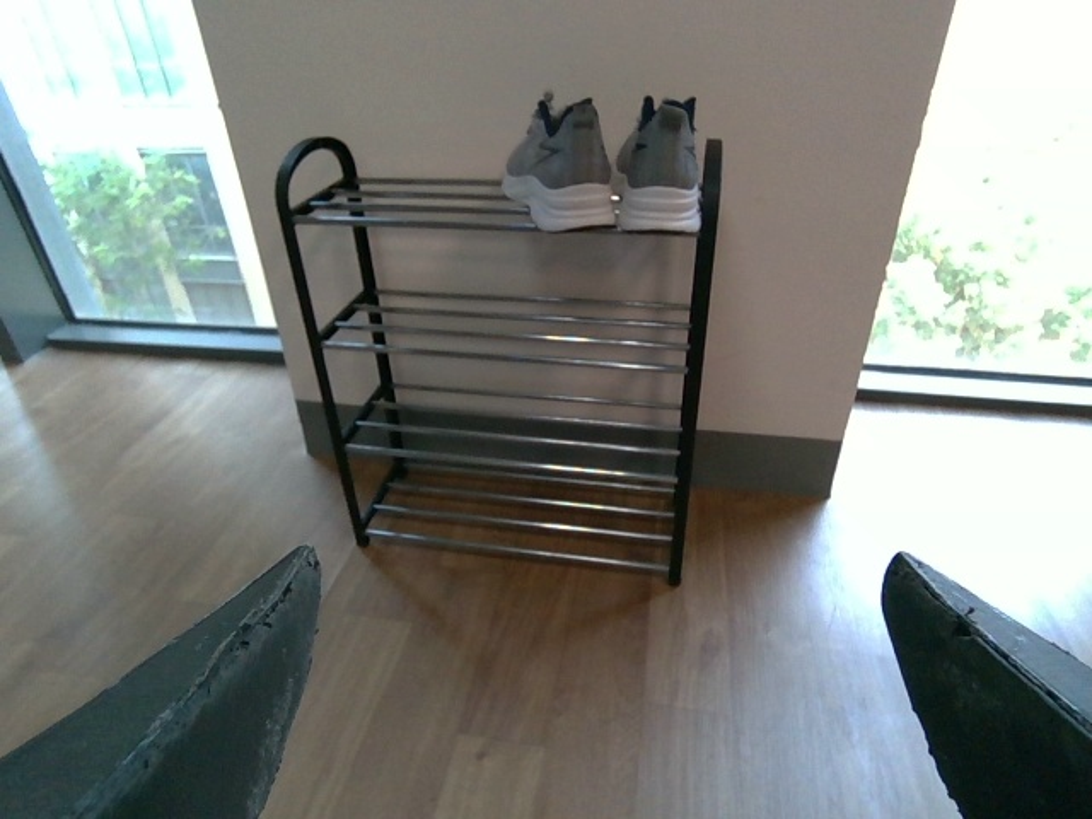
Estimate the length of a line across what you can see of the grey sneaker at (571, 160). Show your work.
Real size ≈ 11.2 cm
Endpoints: (507, 166), (606, 158)
Size in pixels = sqrt((606 - 507)^2 + (166 - 158)^2) = 99 px
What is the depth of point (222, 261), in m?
1.516
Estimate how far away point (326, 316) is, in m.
1.107
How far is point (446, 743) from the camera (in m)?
0.784
